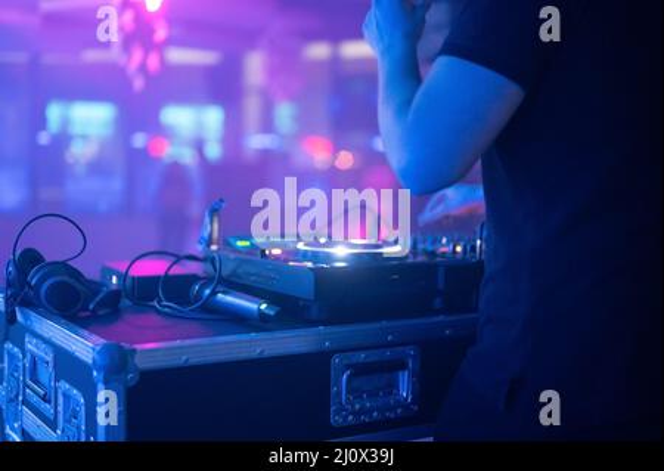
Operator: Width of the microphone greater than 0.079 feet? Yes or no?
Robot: Yes.
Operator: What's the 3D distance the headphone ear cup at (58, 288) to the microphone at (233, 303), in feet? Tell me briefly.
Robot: Straight-line distance, the headphone ear cup at (58, 288) to the microphone at (233, 303): 1.2 feet.
